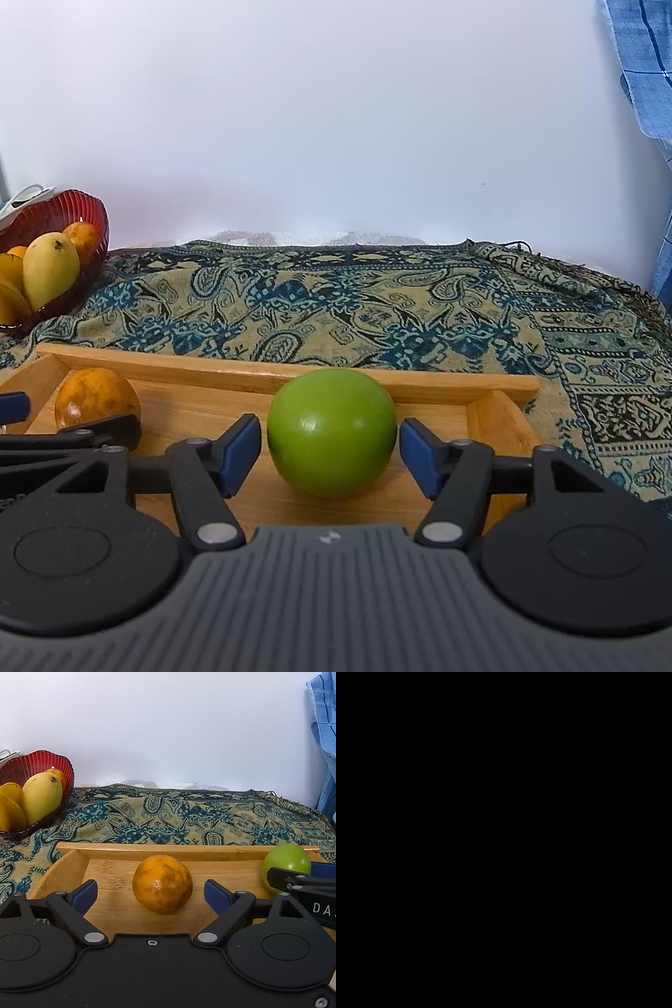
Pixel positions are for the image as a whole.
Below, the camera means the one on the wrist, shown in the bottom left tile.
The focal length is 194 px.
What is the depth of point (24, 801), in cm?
26.8
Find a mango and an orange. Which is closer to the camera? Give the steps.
Mango: pixel (42, 797), depth ≈ 27.3 cm
Orange: pixel (162, 883), depth ≈ 14.9 cm
Compare the depths: 14.9 < 27.3
Closer: orange
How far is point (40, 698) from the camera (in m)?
0.366
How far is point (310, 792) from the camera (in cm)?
49.9
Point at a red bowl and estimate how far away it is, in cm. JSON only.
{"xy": [24, 765], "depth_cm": 36.4}
